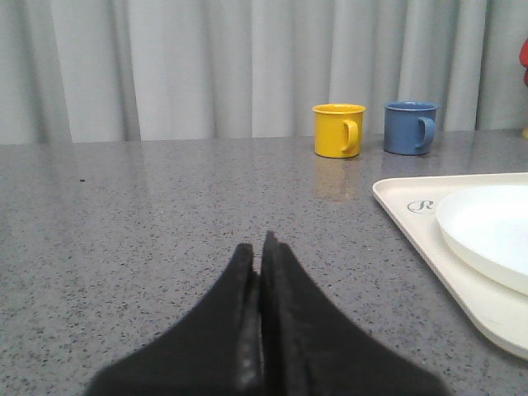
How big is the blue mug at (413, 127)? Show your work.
Actual span ≈ 7.2 cm
Edge pixels: (385, 127), (435, 128)
Apparent span = √((435 − 385)² + (128 − 127)²) = 50 px
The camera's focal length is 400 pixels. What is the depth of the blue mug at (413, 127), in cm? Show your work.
Depth = focal length × actual span / apparent span = 400 × 7.2 / 50 = 57.6 cm
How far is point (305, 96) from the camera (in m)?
0.718
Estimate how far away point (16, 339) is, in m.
0.240
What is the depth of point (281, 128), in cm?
71.8
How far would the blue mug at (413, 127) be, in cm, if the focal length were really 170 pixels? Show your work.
Depth = focal length × actual span / apparent span = 170 × 7.2 / 50 = 24.5 cm
